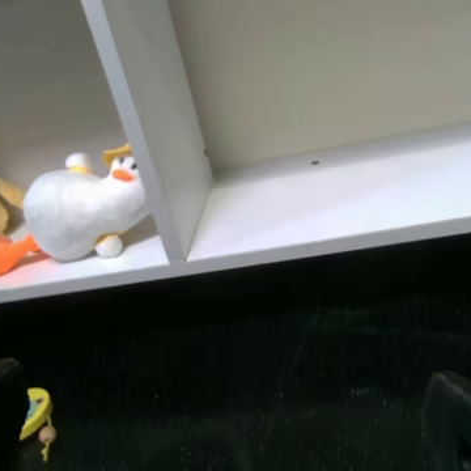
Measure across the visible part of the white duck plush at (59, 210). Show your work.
Actual span ≈ 7.6 cm
Opposite edges: (53, 172), (69, 261)
Apparent span = sqrt((69 - 53)^2 + (261 - 172)^2) = 90 px
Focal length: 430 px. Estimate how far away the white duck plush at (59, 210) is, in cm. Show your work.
Distance = focal length * actual span / apparent span = 430 * 7.6 / 90 = 36.3 cm
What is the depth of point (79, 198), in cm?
34.1
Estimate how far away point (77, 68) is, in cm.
41.5
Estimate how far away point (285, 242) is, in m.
0.314
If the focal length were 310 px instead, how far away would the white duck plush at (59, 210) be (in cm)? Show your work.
Distance = focal length * actual span / apparent span = 310 * 7.6 / 90 = 26.2 cm
